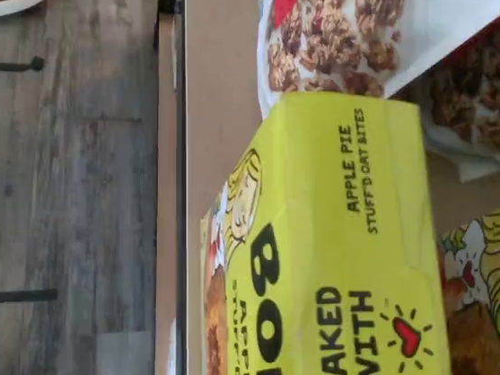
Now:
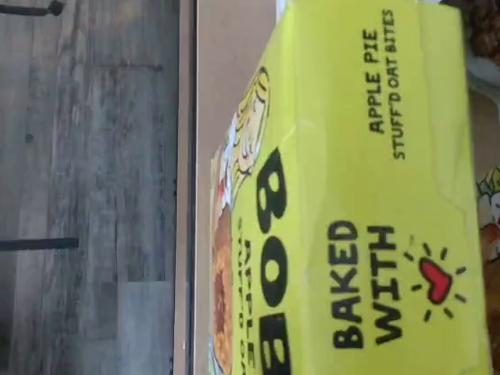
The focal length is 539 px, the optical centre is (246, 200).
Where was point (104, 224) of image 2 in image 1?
[83, 275]
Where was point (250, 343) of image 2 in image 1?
out of view
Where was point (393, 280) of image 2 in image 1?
[372, 337]
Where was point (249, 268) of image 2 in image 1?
[244, 326]
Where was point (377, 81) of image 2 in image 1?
[352, 168]
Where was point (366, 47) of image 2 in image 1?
[342, 140]
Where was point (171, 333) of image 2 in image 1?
out of view
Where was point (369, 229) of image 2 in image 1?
[350, 293]
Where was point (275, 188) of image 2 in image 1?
[268, 257]
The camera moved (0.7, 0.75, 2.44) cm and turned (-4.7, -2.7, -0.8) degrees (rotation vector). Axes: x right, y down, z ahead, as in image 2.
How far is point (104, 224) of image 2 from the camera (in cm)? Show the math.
Match in image 1: (83, 275)
Lens distortion: small
Without the rotation = (83, 275) rotated by (4.7, 2.7, 0.8) degrees = (111, 228)
Shift in x = 111 - 104 = 7 px, too small to triangulate
Estimated depth ≈ 99.0 cm
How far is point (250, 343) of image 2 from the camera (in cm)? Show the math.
Match in image 1: out of view, so can't triangulate
Estimated depth ≈ 16.4 cm
